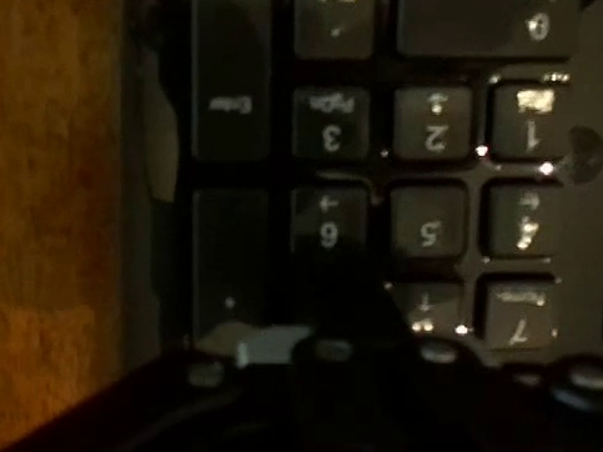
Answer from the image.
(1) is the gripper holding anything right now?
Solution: it's too dark along the bottom edge to say for sure, but nothing is clearly being held.
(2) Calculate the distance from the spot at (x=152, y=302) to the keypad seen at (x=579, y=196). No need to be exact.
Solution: 85 mm
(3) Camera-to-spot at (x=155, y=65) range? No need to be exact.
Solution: 168 mm
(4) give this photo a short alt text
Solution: upside-down number pad on a dark keyboard
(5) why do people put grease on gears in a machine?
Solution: grease cuts friction and wear between the teeth so the gears run smoothly and last longer.
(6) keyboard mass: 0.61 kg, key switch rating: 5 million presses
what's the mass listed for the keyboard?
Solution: the keyboard's mass is listed as 0.61 kg.
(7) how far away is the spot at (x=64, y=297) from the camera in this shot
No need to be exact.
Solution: 192 mm
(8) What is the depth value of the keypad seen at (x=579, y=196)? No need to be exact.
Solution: 186 mm
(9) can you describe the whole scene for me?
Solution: it's a dim, close-up view of the number pad of a dark keyboard, seen upside down, with shiny reflections around some of the keys. a brown, wood-like surface runs down the left side. dark, blurry shapes cover the bottom edge, probably part of the gripper.
